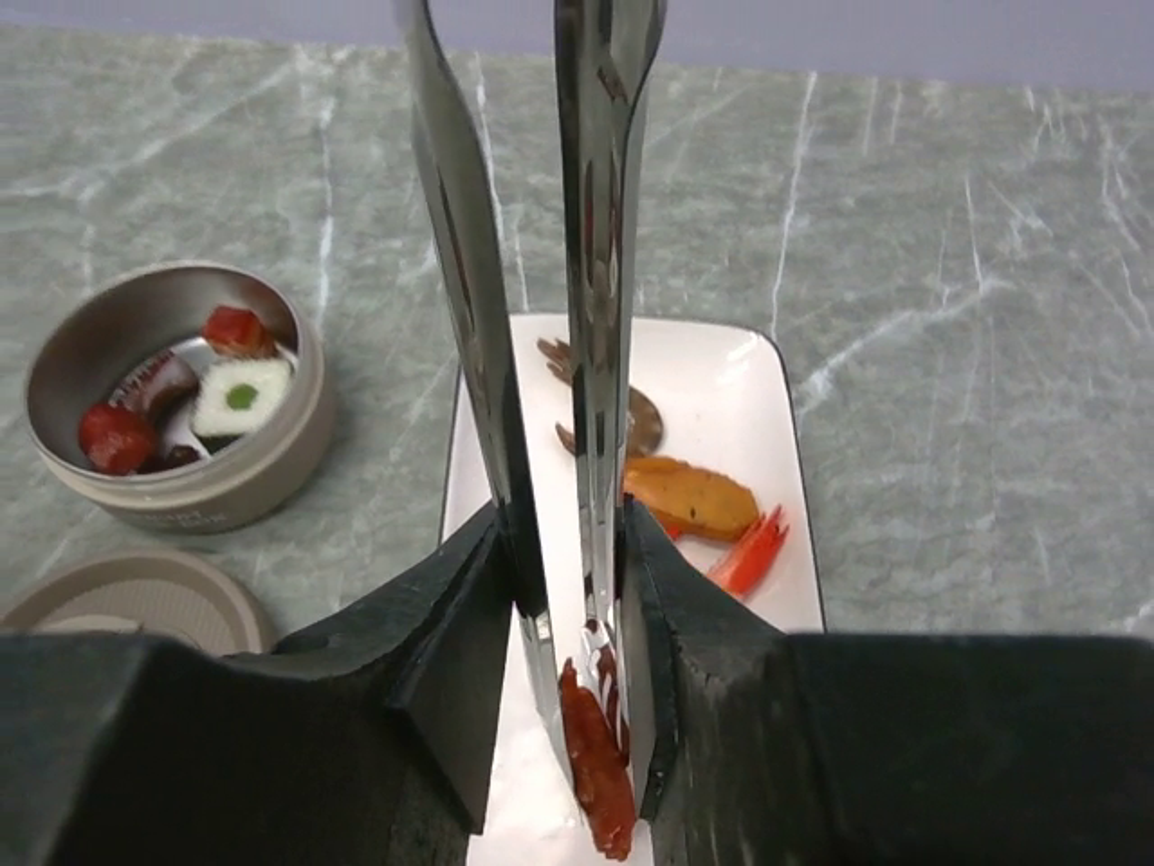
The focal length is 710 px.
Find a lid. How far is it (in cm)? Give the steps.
Position in the image: (150, 590)
Endpoints: (36, 583), (262, 610)
Size in the image = sqrt((262 - 36)**2 + (610 - 583)**2) = 228 px
Actual size ~ 8.9 cm
Depth = focal length * actual size / size in the image = 710 * 8.9 / 228 = 27.7 cm
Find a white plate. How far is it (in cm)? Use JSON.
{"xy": [714, 377], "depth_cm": 34.5}
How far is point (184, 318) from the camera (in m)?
0.332
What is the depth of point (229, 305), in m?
0.328
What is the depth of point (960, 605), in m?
0.318
